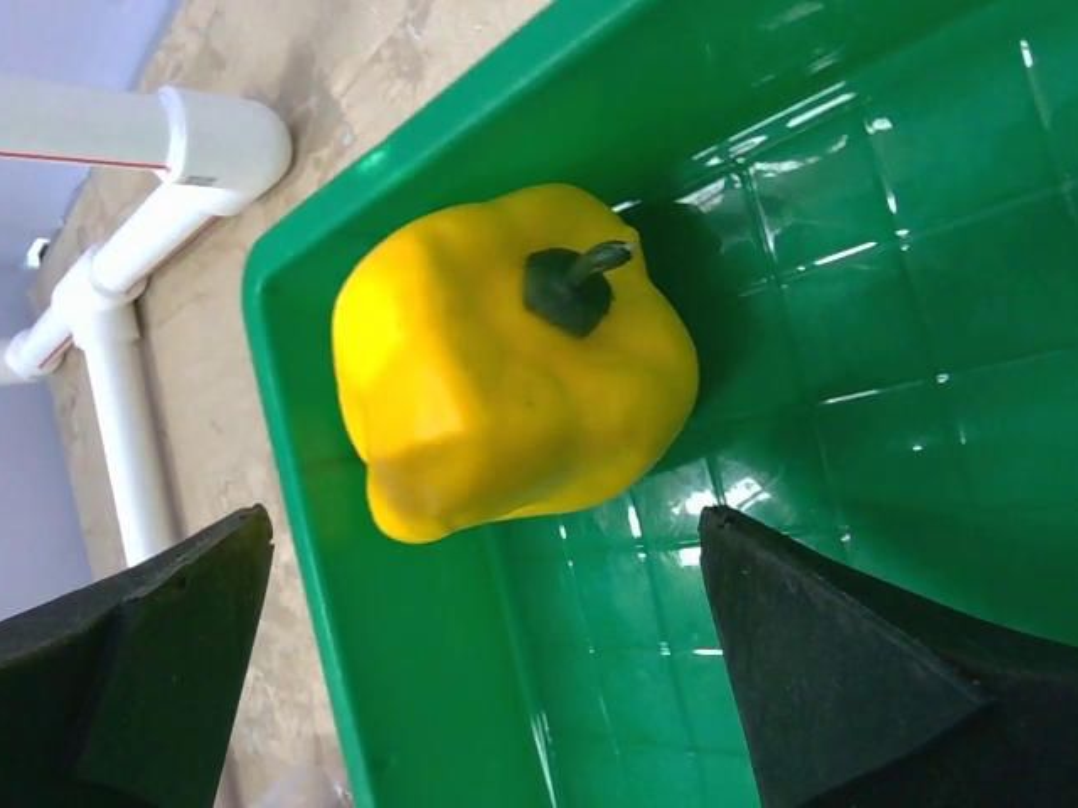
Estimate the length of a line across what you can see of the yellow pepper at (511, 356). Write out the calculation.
Real size ≈ 6.6 cm
Opposite edges: (473, 204), (552, 514)
Size in the image = √((552 − 473)² + (514 − 204)²) = 320 px
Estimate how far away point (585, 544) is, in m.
0.205
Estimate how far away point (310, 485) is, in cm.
19.7
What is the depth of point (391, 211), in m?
0.162
